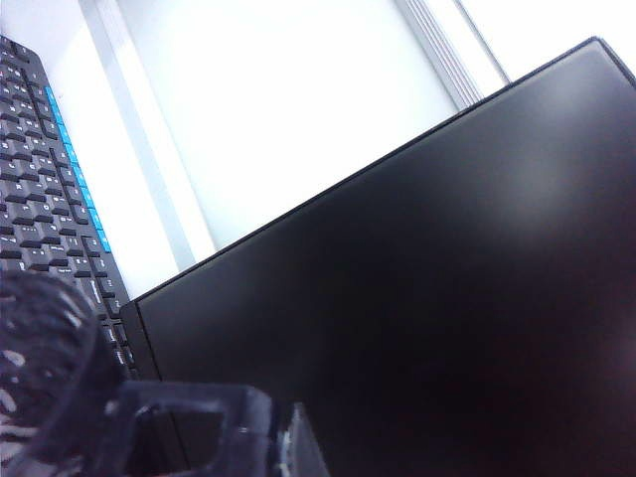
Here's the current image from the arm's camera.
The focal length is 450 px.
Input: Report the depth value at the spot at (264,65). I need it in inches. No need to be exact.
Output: 16 in.
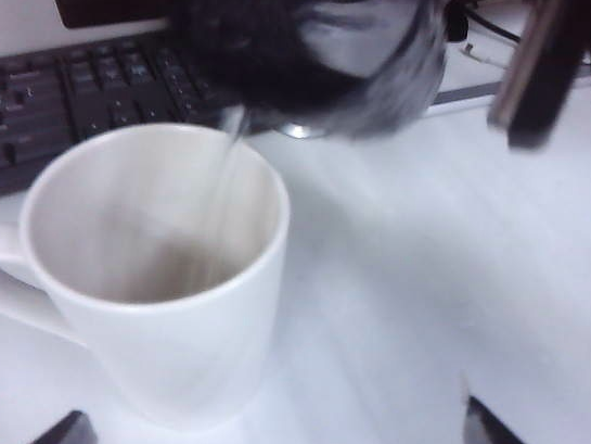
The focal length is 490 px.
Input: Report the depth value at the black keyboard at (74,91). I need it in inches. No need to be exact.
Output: 14 in.
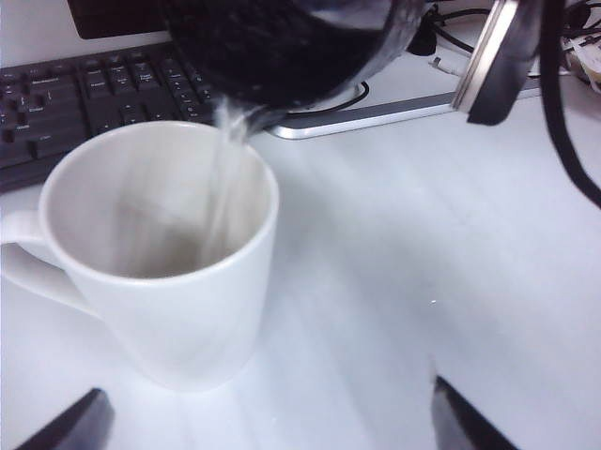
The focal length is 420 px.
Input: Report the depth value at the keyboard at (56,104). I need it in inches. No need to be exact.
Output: 13 in.
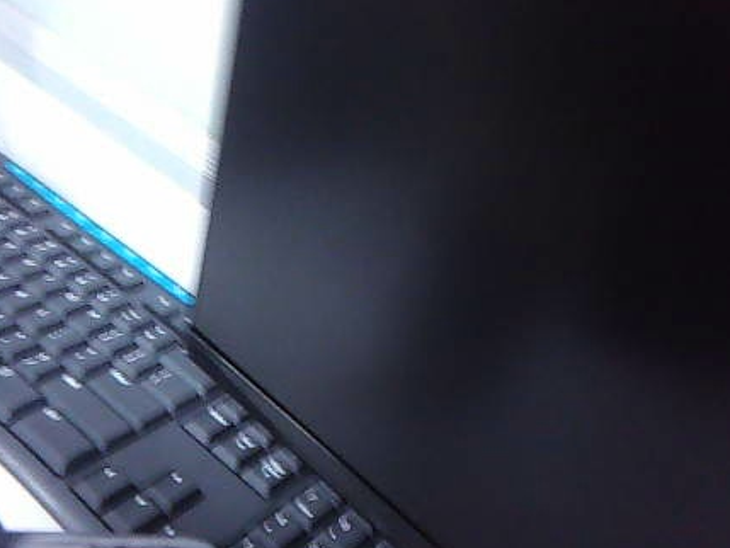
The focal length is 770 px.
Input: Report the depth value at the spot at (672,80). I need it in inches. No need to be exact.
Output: 6 in.
